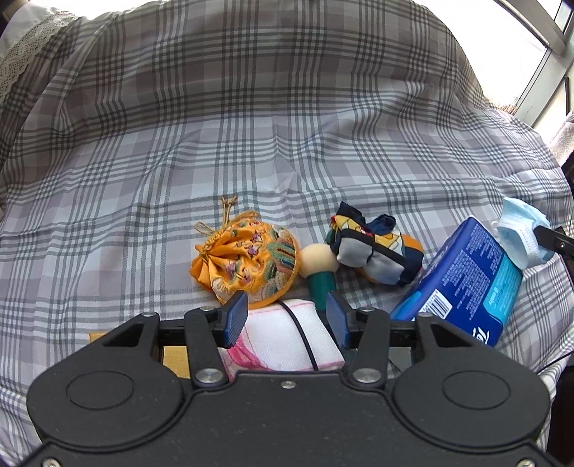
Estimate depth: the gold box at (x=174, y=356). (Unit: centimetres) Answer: Approximately 16.0 cm
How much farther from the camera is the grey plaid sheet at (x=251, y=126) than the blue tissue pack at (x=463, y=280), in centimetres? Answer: Approximately 16.0 cm
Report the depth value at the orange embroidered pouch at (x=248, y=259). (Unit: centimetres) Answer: Approximately 20.0 cm
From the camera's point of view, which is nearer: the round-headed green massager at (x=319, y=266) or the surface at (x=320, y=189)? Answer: The round-headed green massager at (x=319, y=266)
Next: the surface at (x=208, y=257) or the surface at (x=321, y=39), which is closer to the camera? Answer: The surface at (x=208, y=257)
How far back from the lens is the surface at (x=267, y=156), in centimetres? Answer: Approximately 32.2 cm
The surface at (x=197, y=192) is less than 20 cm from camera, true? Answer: No
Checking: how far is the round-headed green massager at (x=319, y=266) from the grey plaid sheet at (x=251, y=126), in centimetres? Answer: Approximately 23.5 cm
